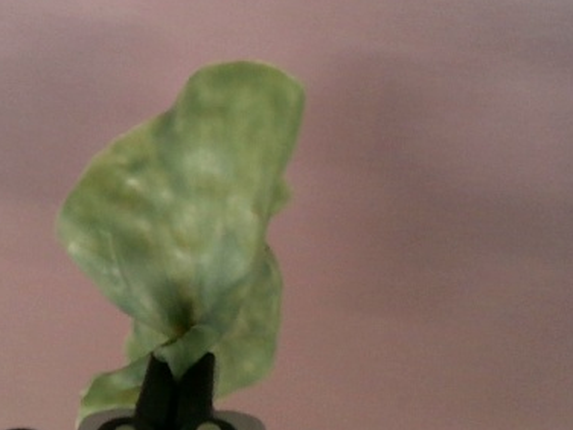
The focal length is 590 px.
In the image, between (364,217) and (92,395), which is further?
(364,217)

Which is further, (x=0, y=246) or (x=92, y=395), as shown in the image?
(x=0, y=246)

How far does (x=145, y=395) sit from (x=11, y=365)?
0.297 metres

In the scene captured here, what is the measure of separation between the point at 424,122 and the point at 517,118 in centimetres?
4.6

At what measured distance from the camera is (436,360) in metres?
0.375

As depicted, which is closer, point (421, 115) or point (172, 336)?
point (172, 336)

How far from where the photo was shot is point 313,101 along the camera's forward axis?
308 mm

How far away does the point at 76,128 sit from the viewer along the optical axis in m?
0.314

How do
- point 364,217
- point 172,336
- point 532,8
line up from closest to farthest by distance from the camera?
point 172,336
point 532,8
point 364,217

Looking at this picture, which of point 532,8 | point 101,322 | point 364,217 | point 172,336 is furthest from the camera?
point 101,322

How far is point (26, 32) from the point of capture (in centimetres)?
29.2

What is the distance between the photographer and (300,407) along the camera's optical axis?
39.2 cm

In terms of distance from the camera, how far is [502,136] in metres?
0.316

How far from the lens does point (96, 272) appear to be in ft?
0.461

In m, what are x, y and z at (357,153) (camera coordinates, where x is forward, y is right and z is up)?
(0.320, 0.037, 0.033)

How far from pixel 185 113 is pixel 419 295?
0.796 feet

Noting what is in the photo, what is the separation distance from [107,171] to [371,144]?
20.0cm

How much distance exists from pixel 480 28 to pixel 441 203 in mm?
93

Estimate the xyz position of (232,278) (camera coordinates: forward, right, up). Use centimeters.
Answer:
(14.2, -1.3, -1.5)

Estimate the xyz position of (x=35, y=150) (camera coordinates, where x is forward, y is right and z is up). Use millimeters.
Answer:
(319, -142, 36)

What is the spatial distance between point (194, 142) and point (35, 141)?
8.28 inches

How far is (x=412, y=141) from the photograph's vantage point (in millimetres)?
317

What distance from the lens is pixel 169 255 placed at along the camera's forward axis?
14.0cm
